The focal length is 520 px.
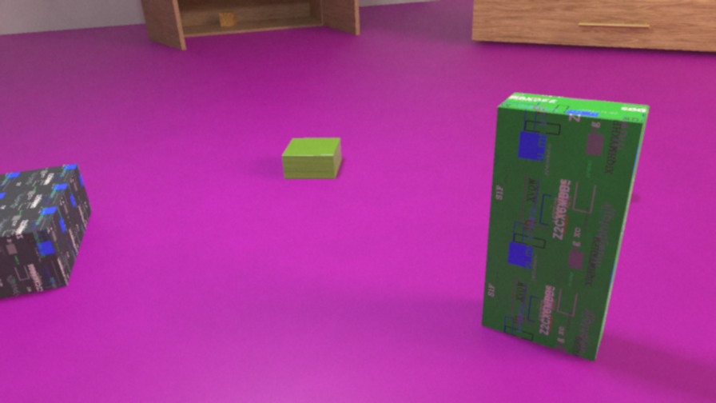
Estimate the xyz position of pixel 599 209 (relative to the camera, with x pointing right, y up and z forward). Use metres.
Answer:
(0.161, -0.005, 0.349)

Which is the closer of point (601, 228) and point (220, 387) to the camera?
point (601, 228)

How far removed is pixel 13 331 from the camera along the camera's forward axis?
464 millimetres

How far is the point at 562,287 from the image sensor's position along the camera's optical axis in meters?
0.387

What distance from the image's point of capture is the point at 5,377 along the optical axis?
0.414 meters

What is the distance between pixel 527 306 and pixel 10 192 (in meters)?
0.546

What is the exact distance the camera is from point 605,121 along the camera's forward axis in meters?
0.326

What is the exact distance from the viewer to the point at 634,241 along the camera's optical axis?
54.9 cm

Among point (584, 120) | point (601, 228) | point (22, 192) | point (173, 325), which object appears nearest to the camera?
point (584, 120)

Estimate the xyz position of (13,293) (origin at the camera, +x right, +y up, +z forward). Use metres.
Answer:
(-0.335, -0.090, 0.510)

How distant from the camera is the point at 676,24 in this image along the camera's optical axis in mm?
1281

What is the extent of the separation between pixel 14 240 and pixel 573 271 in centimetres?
48.8

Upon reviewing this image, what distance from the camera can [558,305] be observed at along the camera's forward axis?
15.57 inches

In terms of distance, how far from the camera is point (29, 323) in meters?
0.473

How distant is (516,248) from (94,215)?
1.724ft

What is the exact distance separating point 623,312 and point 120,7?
98.17 inches

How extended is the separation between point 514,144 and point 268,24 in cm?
193.5

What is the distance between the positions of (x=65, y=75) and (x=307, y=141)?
1027 millimetres

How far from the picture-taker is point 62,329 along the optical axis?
18.27 inches

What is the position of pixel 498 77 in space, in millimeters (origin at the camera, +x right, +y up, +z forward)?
(322, 285, 1203)

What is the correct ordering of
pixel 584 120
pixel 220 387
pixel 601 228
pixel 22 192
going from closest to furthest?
pixel 584 120 → pixel 601 228 → pixel 220 387 → pixel 22 192

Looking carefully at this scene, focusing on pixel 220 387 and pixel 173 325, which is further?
pixel 173 325

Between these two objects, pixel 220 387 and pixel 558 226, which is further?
pixel 220 387
